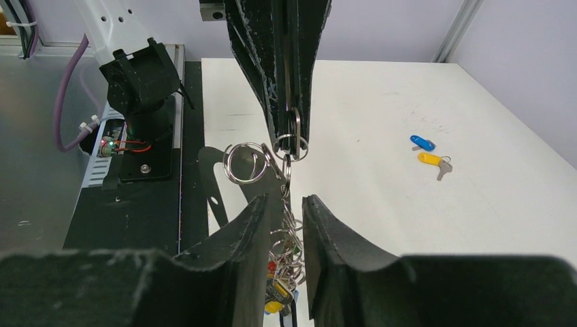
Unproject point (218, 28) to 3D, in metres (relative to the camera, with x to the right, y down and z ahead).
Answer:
(-0.164, -0.321, 0.683)

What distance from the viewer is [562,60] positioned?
0.582 metres

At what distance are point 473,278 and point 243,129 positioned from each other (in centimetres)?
50.6

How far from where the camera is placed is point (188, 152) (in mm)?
475

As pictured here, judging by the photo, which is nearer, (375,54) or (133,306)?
(133,306)

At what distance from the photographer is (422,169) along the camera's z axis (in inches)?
20.19

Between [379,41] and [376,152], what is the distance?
415 mm

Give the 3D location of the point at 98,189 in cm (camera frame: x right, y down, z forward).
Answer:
(-26.0, 3.2, 39.7)

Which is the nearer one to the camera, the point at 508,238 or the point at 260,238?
the point at 260,238

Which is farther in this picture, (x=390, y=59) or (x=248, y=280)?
(x=390, y=59)

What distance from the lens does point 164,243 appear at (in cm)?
36.1

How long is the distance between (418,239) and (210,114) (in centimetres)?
40.3

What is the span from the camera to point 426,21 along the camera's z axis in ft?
2.537

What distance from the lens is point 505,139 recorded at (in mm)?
609

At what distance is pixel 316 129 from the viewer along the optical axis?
546 millimetres

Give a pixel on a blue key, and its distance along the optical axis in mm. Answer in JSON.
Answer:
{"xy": [422, 143], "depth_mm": 556}

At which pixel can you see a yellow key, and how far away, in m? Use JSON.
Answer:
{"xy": [429, 159], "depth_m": 0.530}

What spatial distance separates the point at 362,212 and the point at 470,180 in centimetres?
22.8

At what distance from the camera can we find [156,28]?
65.6 cm
